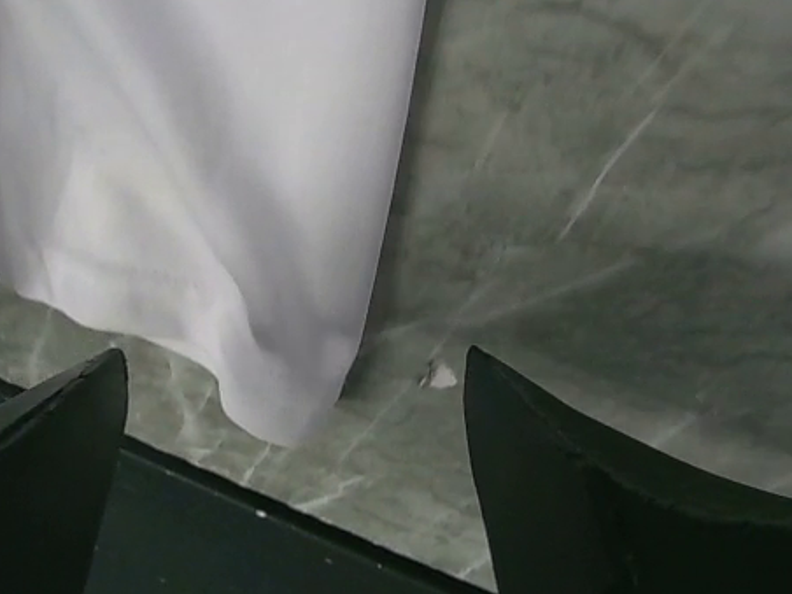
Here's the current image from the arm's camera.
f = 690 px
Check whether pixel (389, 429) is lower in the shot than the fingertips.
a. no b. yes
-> b.
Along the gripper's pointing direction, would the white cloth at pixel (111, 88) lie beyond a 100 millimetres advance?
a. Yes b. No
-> b.
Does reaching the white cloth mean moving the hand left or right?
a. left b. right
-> a.
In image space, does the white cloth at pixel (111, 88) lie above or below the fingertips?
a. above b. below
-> a.
